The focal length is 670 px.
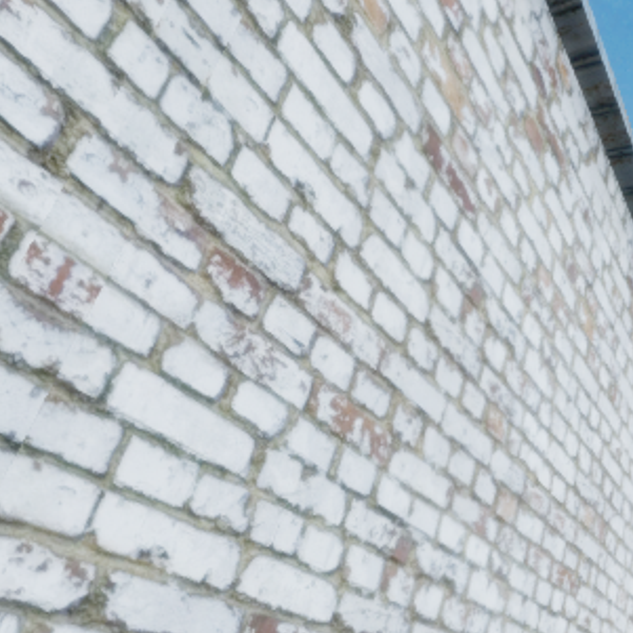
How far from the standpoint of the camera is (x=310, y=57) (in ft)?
12.6

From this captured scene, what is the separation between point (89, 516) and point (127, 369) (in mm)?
609

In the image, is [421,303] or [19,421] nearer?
[19,421]

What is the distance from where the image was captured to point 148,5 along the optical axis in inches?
123

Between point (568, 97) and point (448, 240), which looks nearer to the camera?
point (448, 240)

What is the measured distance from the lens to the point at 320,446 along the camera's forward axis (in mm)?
3729

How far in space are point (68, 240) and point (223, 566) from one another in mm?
1603

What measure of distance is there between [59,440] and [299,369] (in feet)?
4.32

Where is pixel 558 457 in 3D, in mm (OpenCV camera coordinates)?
(2351, 1367, 6156)

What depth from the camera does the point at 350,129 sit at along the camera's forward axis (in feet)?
13.3

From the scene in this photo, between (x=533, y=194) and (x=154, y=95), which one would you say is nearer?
(x=154, y=95)

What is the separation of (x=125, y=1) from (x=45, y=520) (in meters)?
2.08

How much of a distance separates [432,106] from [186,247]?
7.68 feet

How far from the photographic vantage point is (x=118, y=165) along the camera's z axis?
2.97 m

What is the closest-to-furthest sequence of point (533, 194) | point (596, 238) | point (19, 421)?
point (19, 421)
point (533, 194)
point (596, 238)

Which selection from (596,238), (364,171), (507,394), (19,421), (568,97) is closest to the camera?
(19,421)

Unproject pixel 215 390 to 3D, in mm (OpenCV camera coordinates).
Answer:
(-456, 361, 3233)

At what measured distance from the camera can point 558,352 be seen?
6208 mm

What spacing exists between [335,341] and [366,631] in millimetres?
1802

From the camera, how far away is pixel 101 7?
2.97 m

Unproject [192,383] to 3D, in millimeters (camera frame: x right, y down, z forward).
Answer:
(-543, 321, 3142)

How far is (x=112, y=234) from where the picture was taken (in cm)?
292

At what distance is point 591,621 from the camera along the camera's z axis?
6.75 metres
